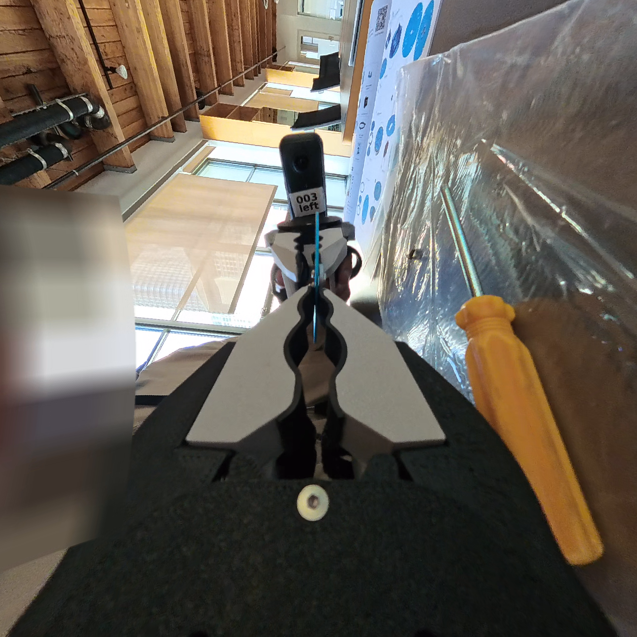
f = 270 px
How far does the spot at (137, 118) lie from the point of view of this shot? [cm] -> about 370.8cm
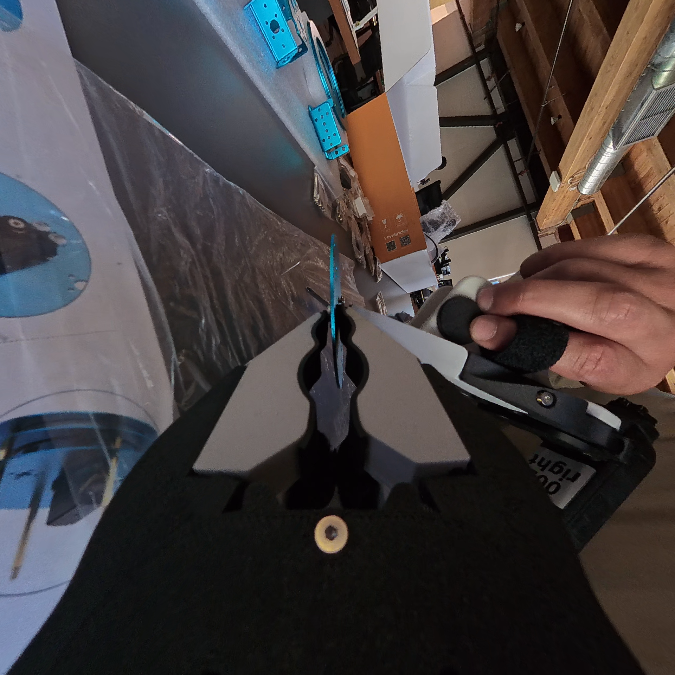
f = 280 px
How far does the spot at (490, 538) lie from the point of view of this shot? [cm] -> about 5.0cm
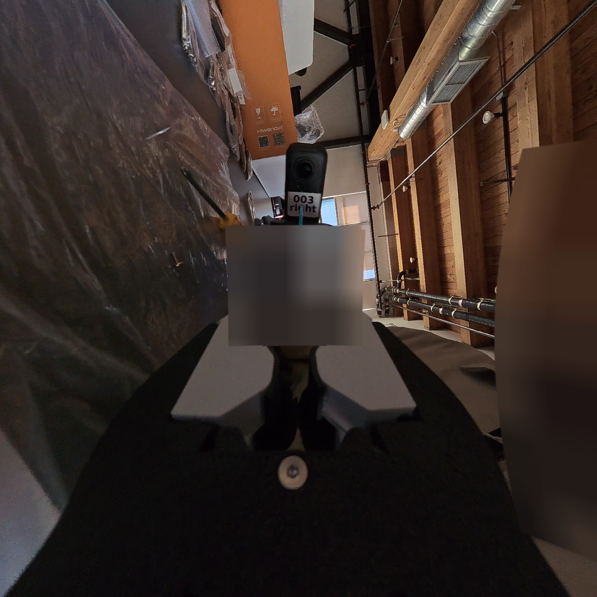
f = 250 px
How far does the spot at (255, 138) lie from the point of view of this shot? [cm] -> about 40.3cm
